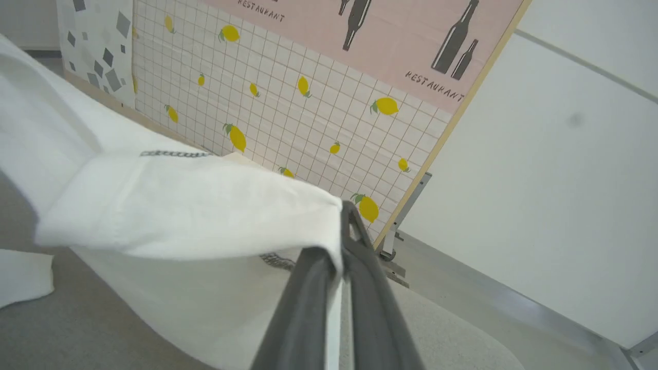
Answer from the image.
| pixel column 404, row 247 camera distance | 1128 millimetres |
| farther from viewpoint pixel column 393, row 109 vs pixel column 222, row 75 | pixel column 222, row 75 |
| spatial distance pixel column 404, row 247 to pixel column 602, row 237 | 691 millimetres |
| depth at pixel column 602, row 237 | 840 millimetres |
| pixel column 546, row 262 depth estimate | 937 millimetres |
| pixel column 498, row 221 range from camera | 945 millimetres |
